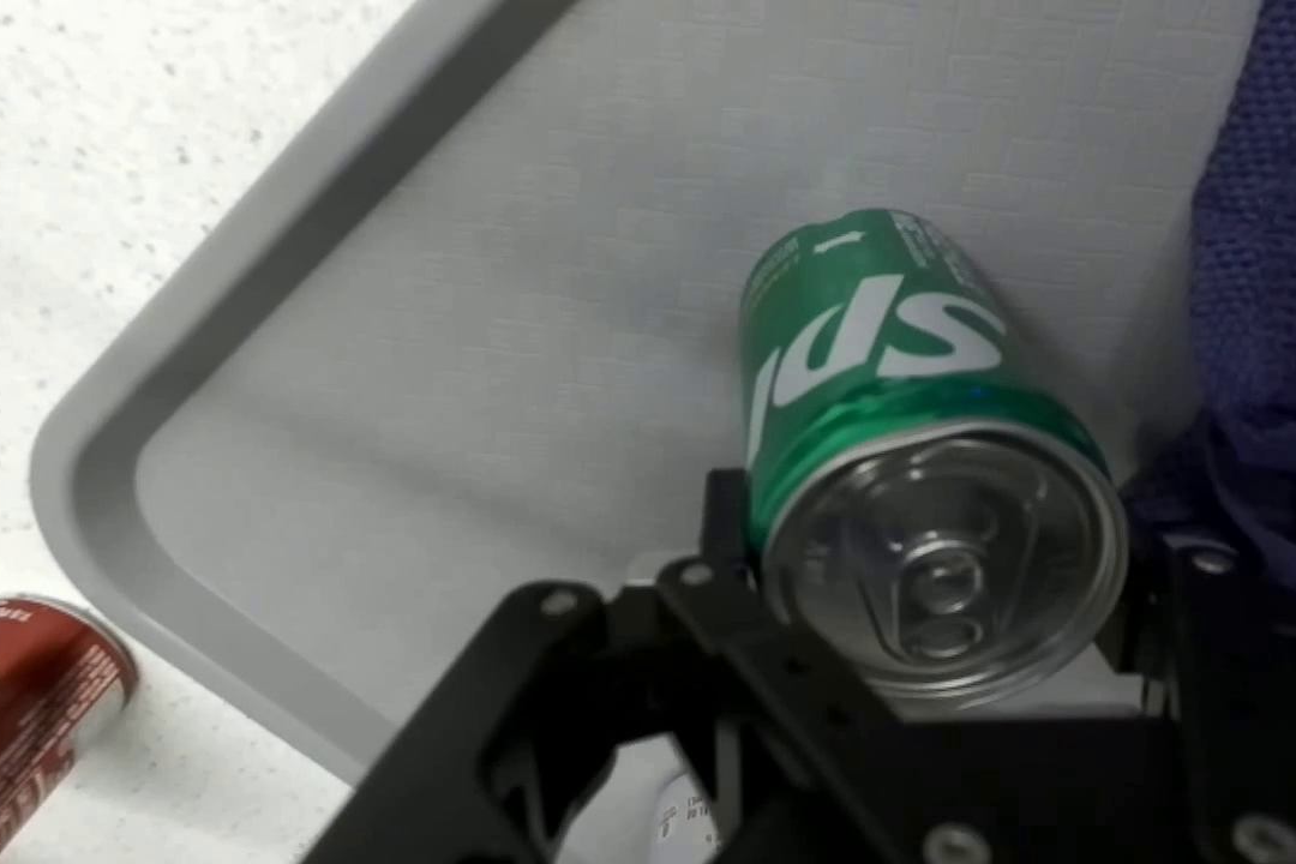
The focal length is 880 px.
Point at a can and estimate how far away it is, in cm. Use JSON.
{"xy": [936, 520], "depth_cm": 13.4}
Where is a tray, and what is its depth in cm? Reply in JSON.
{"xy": [397, 421], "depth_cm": 24.4}
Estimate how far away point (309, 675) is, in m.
0.292
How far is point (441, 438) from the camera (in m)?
0.246
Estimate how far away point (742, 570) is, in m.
0.131
